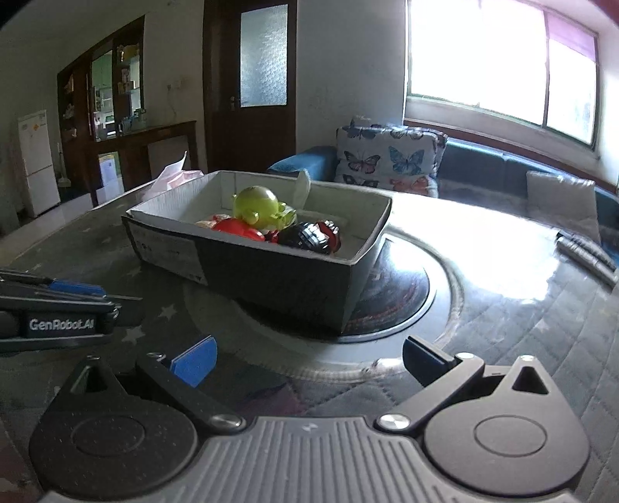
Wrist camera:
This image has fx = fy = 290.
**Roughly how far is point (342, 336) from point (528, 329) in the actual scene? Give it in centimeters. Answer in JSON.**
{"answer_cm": 20.1}

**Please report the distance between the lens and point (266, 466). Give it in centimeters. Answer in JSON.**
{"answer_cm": 4.3}

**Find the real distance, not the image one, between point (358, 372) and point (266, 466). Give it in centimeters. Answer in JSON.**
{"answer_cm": 17.3}

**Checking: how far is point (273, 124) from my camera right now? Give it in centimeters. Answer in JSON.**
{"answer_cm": 217.9}

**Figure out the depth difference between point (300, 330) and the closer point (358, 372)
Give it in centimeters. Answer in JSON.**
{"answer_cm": 4.3}

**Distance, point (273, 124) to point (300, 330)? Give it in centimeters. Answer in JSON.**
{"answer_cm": 232.2}

